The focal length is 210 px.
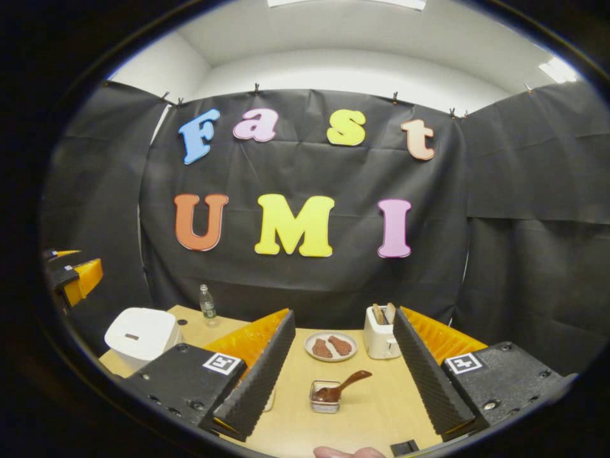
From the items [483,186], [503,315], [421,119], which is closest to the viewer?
[503,315]

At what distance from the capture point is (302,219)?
96.8 centimetres

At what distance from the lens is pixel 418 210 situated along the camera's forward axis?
0.91 m

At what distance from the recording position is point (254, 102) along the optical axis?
988 mm

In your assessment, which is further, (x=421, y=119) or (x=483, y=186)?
(x=421, y=119)

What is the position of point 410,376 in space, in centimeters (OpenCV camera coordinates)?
(30.7, 55.1, 42.8)

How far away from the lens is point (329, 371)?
526 mm

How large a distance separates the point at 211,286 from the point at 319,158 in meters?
0.91

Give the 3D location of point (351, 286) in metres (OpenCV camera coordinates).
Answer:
(0.215, 0.312, 0.920)

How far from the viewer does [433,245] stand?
35.76 inches

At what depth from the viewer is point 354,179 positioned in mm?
970

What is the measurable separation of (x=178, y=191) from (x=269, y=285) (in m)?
0.73

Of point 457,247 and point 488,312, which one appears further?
point 457,247

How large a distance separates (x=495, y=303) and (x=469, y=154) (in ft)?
3.27

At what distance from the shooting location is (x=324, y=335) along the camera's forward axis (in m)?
0.75

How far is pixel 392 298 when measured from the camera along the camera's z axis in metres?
0.92

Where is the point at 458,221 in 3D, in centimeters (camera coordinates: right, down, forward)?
(83.7, -5.6, 89.7)

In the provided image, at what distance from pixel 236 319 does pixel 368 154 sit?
1204 mm

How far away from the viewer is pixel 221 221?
955 millimetres

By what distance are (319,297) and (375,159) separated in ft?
2.74

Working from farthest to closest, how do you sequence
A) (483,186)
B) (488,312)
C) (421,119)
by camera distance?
1. (421,119)
2. (483,186)
3. (488,312)

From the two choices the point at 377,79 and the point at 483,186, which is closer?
the point at 483,186

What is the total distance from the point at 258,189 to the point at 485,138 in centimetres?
132.3
